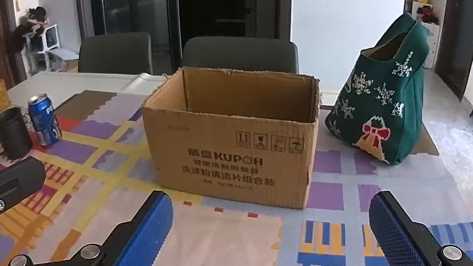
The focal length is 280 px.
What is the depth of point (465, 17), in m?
2.723
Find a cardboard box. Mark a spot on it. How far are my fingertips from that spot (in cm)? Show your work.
Where the fingertips would meet: pixel (273, 191), depth ~ 12.9 cm
Cardboard box: pixel (227, 134), depth ~ 34.5 cm
Ahead = object depth - fingertip depth = 34.5 - 12.9 = 21.6 cm
Right of the fingertips ~ -5.5 cm
Down from the fingertips ~ -1.2 cm
Distance = sqrt(ahead**2 + right**2 + down**2) = sqrt(21.6**2 + (-5.5)**2 + (-1.2)**2) = 22.3 cm
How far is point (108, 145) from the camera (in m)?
0.524
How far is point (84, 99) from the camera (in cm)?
72.0
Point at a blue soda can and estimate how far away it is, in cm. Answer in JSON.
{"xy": [41, 109], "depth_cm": 46.1}
